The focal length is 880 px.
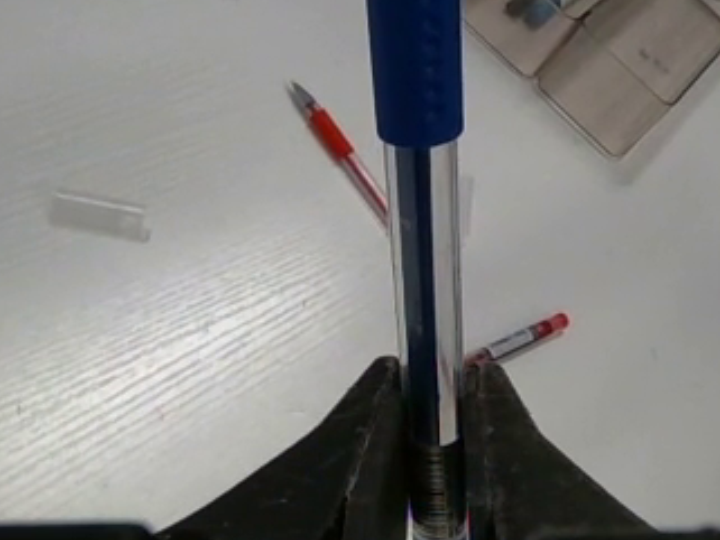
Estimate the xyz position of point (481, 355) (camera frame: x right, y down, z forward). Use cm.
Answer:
(6.3, 4.4, 44.8)

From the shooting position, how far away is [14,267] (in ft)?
1.314

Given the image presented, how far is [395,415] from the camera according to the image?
0.388 ft

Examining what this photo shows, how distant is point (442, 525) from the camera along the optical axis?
0.132 meters

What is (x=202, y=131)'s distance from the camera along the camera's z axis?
466mm

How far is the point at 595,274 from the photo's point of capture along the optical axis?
20.02 inches

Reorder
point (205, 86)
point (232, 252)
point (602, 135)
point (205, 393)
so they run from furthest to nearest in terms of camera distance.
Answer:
point (602, 135) → point (205, 86) → point (232, 252) → point (205, 393)

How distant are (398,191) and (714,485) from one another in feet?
1.397

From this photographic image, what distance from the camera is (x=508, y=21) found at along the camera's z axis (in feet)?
1.901

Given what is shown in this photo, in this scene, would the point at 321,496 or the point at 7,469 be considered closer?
the point at 321,496

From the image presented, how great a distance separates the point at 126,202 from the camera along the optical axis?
43.3 centimetres

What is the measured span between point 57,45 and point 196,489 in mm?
237

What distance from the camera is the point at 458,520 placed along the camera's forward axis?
0.436 feet

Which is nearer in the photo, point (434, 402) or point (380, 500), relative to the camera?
point (380, 500)

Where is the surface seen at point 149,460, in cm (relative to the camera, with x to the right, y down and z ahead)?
(-8.7, 8.0, 37.8)

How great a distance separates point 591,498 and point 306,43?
466 millimetres

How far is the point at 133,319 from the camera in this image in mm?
406

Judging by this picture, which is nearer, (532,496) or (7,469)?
(532,496)

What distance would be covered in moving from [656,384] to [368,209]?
7.51 inches

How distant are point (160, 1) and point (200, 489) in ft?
0.891

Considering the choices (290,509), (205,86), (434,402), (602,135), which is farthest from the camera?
(602,135)

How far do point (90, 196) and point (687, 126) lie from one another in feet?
1.330

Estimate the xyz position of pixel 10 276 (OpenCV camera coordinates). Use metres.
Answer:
(-0.149, 0.003, 0.397)
